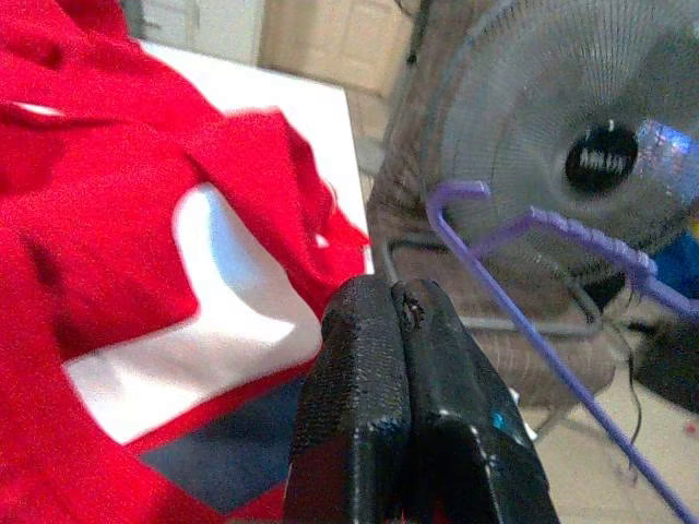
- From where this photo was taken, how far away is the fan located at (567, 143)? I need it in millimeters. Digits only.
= 583
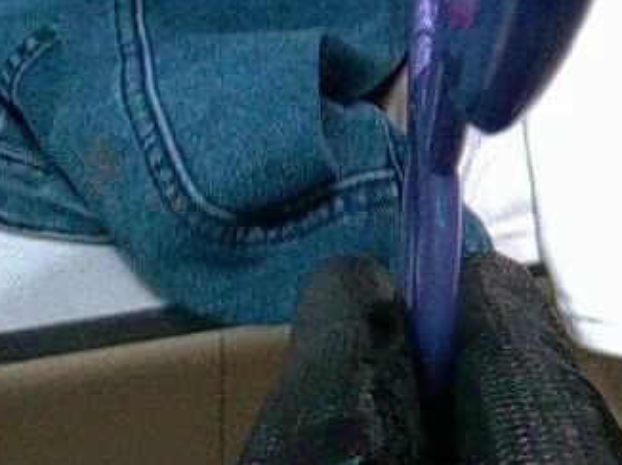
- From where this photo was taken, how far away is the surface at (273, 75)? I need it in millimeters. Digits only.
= 221
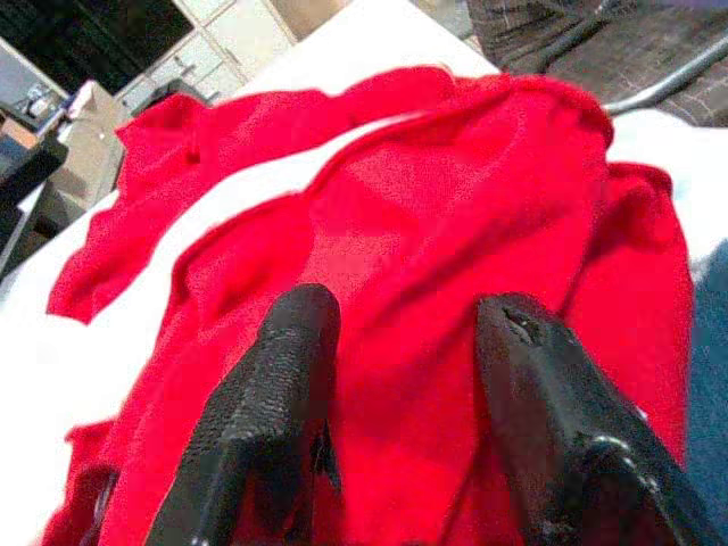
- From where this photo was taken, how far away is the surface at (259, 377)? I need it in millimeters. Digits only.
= 65
